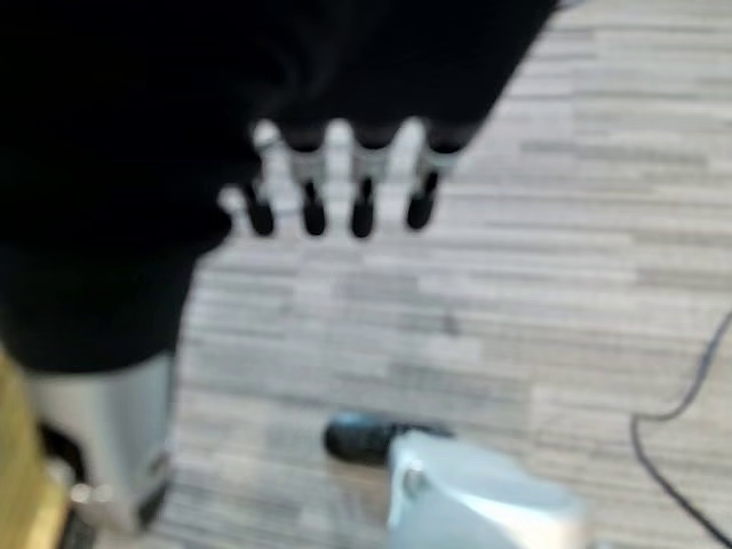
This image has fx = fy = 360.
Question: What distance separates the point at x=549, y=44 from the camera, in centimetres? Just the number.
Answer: 76.5

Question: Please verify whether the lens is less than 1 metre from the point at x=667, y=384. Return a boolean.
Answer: true

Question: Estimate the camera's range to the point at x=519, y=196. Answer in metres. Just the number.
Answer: 0.644

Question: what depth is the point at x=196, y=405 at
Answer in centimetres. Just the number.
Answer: 60.5

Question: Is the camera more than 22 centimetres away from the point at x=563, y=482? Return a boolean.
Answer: true

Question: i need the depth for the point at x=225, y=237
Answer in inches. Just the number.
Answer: 3.1

